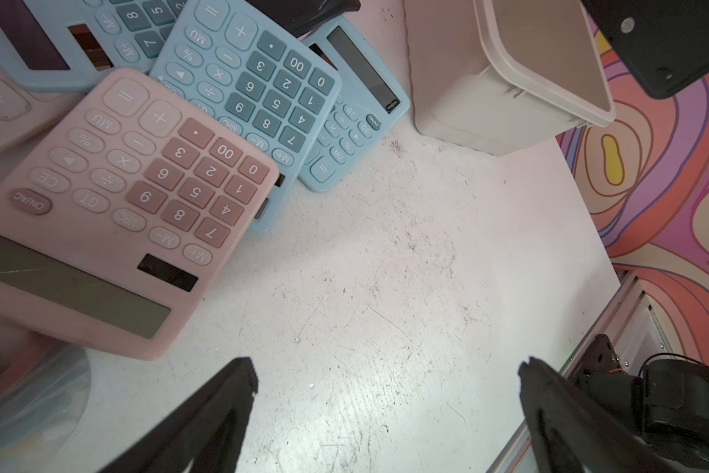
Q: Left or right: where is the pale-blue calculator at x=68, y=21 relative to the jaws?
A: Left
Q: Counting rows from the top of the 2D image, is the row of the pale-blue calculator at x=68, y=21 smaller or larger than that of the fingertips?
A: Smaller
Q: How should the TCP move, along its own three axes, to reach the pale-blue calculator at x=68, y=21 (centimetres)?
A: Left: 21.2 cm, up: 11.0 cm and forward: 16.3 cm
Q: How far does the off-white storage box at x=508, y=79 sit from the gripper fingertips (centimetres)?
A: About 24.7 cm
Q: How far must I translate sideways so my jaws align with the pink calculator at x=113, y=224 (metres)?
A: Left: 0.165 m
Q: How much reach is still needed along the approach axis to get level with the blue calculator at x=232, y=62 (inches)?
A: About 6.9 in
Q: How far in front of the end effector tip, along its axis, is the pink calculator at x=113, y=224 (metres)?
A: About 0.089 m
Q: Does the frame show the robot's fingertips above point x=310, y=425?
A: Yes
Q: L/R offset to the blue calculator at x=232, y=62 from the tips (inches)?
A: Left: 4.5 in
